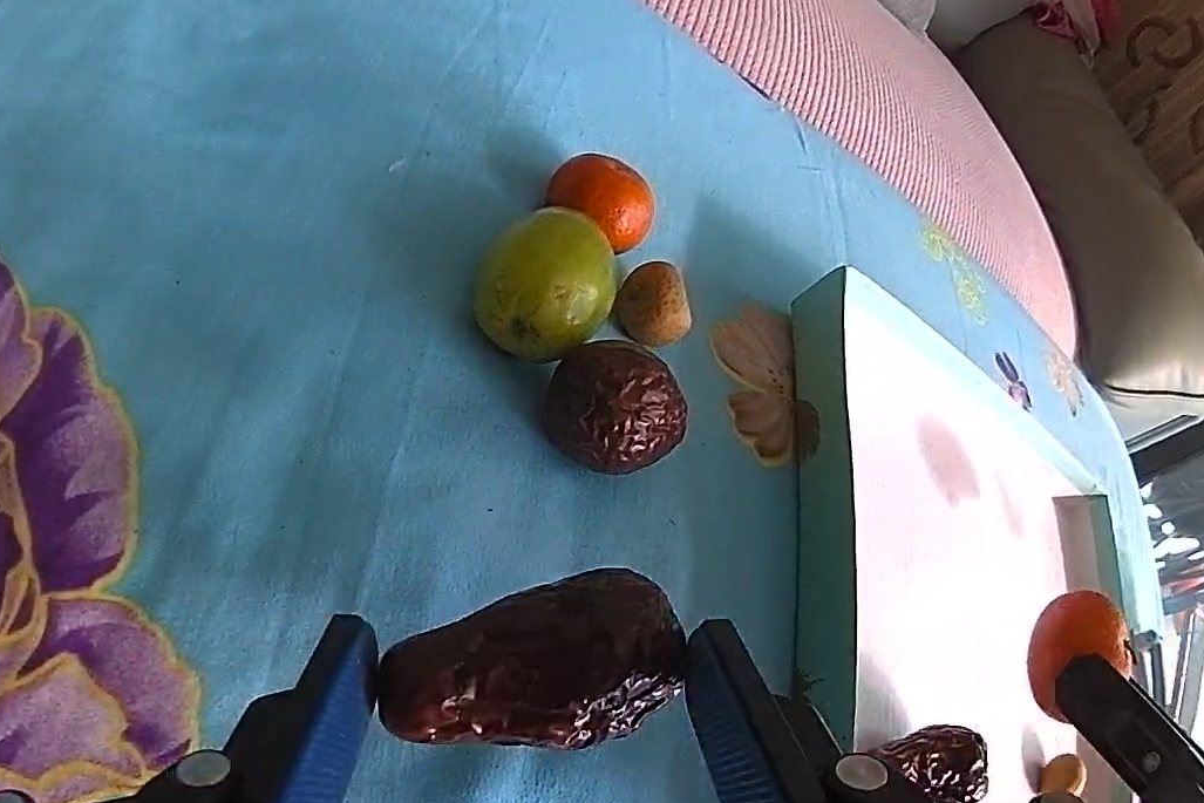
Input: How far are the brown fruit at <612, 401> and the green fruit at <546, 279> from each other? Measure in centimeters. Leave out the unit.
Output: 3.5
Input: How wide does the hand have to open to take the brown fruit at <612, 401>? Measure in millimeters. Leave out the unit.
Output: 38
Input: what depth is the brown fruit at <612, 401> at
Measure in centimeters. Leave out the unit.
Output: 17.7
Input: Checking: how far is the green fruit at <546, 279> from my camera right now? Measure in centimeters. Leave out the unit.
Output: 18.0
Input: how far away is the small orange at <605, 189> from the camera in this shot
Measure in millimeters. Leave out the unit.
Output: 215
